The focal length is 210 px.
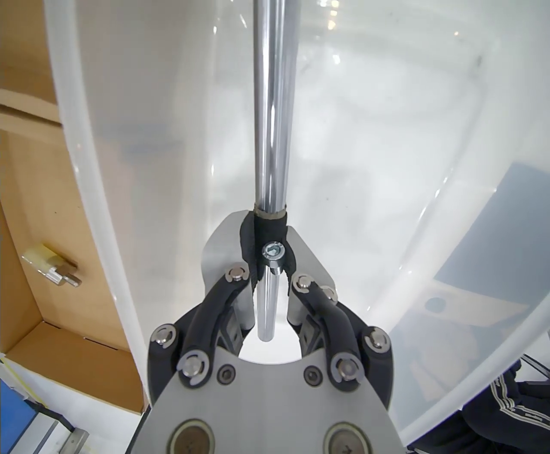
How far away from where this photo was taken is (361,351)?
0.069 metres

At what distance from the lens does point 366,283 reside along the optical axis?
190mm

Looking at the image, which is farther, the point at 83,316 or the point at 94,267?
the point at 83,316

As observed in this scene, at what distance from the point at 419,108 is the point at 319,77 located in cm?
6.7

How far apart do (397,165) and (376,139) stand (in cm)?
2.5

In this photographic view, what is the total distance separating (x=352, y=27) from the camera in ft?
0.366

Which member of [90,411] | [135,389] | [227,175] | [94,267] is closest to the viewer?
[227,175]

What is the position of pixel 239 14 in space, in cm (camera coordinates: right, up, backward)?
(-1.7, 13.0, -11.5)

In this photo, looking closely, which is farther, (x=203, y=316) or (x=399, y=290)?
(x=399, y=290)

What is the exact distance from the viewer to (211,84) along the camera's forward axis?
134 millimetres

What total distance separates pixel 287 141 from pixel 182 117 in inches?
3.72

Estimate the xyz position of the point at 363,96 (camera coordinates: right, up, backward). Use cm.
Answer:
(6.1, 8.6, -12.7)

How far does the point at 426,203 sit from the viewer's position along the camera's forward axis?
152 millimetres

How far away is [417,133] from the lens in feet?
0.432

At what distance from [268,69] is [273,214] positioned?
0.210 ft

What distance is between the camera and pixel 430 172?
0.141m

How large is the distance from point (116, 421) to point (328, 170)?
11.268 feet

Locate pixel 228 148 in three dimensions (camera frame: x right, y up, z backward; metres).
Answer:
(-0.029, 0.062, -0.151)

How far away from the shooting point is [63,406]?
227.5cm

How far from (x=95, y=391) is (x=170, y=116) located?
1.091 ft

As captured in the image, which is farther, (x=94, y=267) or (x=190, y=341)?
(x=94, y=267)

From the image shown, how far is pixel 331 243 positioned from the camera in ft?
0.579

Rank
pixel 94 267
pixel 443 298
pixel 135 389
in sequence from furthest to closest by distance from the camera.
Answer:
pixel 135 389
pixel 94 267
pixel 443 298
